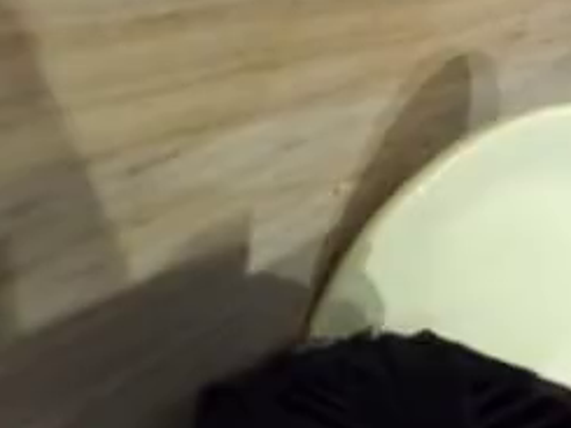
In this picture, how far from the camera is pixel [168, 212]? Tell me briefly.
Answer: The distance between the lens and pixel [168, 212] is 0.131 m.
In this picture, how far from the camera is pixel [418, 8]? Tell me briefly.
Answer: The distance between the lens and pixel [418, 8] is 0.183 m.
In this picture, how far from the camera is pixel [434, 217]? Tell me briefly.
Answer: The distance between the lens and pixel [434, 217] is 0.201 m.
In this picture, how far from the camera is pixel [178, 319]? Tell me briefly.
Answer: The distance between the lens and pixel [178, 319] is 0.146 m.
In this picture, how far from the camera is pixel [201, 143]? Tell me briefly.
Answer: The distance between the lens and pixel [201, 143] is 0.132 m.
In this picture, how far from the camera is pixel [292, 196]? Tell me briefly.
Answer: The distance between the lens and pixel [292, 196] is 0.166 m.
